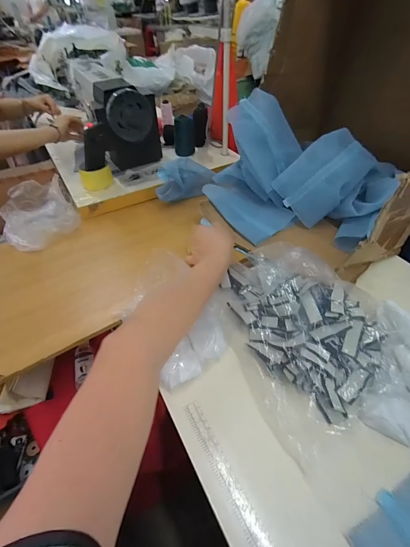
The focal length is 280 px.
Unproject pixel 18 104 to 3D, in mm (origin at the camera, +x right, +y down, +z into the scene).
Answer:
(-758, -689, 1146)

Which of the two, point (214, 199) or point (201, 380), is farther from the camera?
point (214, 199)

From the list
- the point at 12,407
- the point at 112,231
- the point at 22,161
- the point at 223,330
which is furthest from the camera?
the point at 22,161

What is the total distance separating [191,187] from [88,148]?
0.925 ft

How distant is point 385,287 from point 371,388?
8.51 inches

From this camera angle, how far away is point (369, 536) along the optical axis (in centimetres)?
29.0

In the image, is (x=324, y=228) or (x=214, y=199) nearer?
(x=324, y=228)

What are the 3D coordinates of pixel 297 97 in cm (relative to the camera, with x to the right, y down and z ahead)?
(30.4, -57.7, 92.7)

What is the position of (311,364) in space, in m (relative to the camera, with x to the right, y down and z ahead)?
(0.144, 0.123, 0.382)

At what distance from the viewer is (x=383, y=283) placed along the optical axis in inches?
20.25

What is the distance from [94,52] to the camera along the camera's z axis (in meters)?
1.375

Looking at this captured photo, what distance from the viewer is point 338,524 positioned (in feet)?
0.985

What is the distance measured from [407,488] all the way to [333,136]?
570mm

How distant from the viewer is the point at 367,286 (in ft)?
1.685

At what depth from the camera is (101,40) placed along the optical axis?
4.411 feet

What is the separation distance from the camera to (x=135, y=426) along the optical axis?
25.6 cm

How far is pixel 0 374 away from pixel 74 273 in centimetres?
23.6

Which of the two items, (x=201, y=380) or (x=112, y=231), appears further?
(x=112, y=231)

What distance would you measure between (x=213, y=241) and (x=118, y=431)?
32.5 centimetres

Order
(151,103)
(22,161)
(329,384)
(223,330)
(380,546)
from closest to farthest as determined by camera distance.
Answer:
(380,546) < (329,384) < (223,330) < (151,103) < (22,161)

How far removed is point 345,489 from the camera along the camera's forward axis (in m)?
0.315

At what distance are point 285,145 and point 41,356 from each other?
649 millimetres

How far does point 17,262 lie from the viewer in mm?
597
